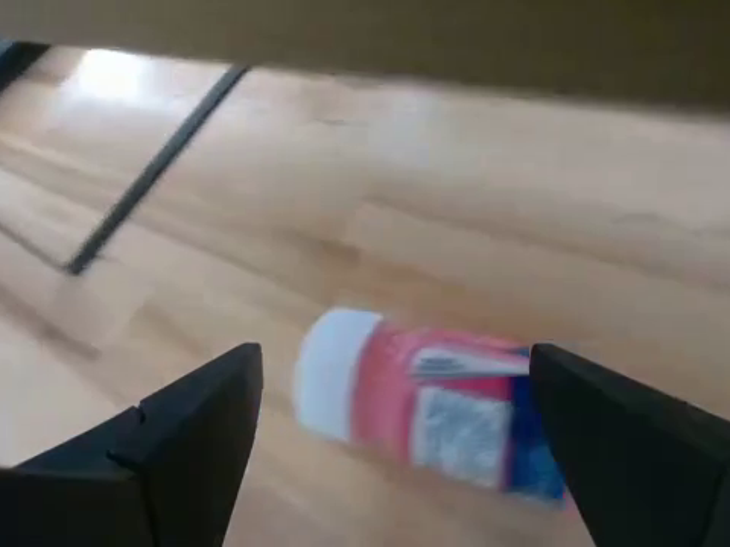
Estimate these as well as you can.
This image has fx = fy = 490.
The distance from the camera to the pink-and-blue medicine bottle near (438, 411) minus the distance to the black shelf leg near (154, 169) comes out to -13 centimeters.
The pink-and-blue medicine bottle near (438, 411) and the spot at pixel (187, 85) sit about 25 centimeters from each other.
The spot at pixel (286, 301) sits 19 centimeters from the camera.
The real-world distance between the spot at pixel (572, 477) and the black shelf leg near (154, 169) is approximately 24 centimeters.
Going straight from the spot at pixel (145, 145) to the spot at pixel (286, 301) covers 14 centimeters.
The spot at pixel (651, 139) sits 18 centimeters from the camera.
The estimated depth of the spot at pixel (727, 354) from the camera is 14 centimeters.
